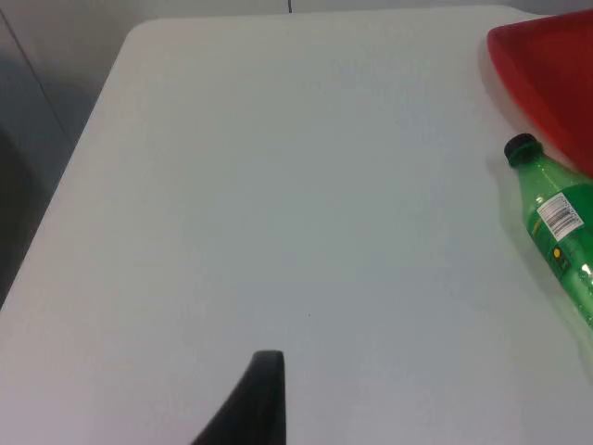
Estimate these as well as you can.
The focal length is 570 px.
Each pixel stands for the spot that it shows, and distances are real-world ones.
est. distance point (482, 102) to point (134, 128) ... 15 inches
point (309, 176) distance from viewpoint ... 22 inches
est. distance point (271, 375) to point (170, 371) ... 14 inches
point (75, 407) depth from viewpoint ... 17 inches
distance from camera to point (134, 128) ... 25 inches
